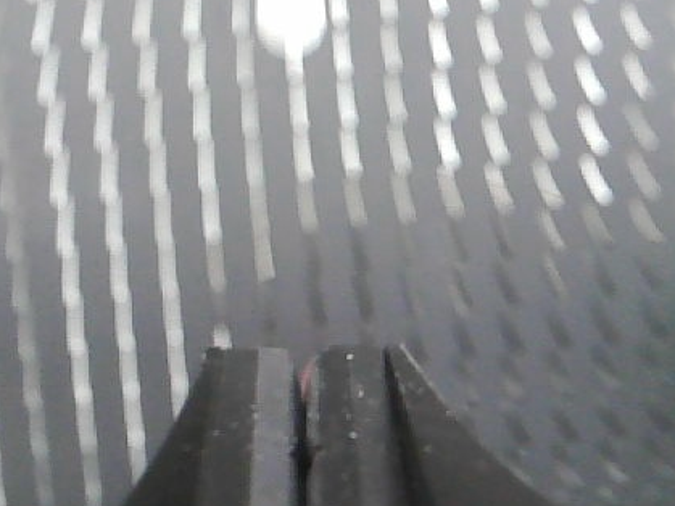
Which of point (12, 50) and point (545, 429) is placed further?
point (545, 429)

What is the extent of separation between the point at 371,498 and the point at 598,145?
0.687 ft

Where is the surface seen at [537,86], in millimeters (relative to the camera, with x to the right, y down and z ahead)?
(66, -55, 264)

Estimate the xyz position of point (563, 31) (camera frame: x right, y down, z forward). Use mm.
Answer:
(74, -73, 263)

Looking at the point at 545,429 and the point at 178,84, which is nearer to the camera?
the point at 178,84

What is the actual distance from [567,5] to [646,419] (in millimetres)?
143

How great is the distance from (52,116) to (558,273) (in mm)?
175

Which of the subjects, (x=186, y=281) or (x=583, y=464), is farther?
(x=583, y=464)

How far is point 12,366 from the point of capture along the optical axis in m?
0.27

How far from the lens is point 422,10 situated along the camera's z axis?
0.26 m

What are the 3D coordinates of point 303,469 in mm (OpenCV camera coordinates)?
(-4, 23, 88)

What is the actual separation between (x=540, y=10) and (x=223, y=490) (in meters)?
0.22

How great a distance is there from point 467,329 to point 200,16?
136mm

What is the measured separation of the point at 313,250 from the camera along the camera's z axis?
0.27 metres

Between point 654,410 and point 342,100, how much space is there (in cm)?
15.0

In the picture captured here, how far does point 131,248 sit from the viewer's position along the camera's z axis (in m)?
0.26

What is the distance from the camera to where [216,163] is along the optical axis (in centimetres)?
26.0

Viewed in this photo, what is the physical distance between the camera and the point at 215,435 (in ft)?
0.30

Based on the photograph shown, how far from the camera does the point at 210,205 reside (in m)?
0.26

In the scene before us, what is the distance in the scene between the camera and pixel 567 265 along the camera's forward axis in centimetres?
27.3

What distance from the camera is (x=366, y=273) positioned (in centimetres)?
26.9
